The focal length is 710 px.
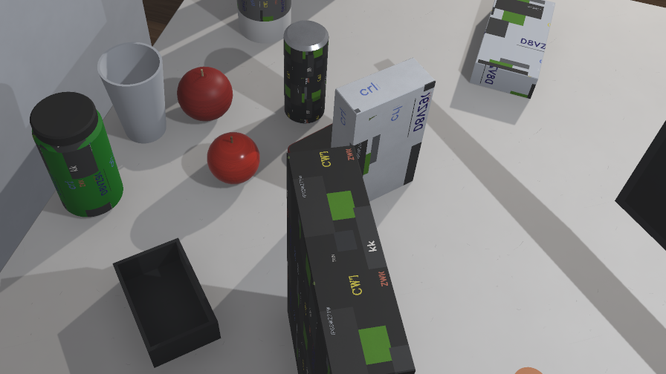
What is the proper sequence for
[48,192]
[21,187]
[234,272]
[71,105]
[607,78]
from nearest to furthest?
[71,105] → [234,272] → [607,78] → [21,187] → [48,192]

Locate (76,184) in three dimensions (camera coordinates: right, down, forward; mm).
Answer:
(-276, -3, 765)

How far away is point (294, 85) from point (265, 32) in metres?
0.17

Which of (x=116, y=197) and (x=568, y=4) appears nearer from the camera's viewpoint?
(x=116, y=197)

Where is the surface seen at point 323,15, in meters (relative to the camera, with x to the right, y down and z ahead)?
(-0.014, -0.256, 1.055)

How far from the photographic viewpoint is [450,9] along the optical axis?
1.08 metres

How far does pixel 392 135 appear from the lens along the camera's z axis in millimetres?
770

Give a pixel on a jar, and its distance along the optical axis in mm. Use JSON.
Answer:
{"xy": [76, 153], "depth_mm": 728}

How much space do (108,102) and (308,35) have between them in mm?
719

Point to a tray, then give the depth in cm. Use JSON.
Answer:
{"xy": [167, 302], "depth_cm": 75.9}

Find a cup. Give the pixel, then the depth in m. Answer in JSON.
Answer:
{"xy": [137, 98], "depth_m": 0.816}

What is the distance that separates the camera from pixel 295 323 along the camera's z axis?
67.3 cm

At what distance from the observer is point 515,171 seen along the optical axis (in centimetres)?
89.4

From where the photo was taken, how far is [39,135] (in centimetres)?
71.1

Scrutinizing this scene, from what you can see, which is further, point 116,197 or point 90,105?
point 116,197

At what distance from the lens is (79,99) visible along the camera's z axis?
29.12 inches

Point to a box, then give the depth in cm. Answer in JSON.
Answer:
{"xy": [513, 46], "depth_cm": 97.6}

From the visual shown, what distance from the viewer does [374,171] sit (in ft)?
2.65

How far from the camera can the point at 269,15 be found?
0.97 m

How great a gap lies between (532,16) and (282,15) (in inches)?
14.08

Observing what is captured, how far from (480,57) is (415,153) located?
21.6 centimetres
